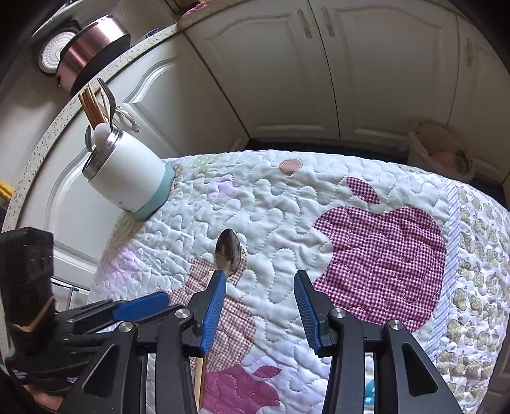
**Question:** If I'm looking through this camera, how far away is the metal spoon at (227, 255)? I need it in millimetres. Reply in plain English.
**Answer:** The camera is separated from the metal spoon at (227, 255) by 177 mm.

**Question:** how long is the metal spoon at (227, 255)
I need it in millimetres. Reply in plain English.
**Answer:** End to end, the metal spoon at (227, 255) spans about 45 mm.

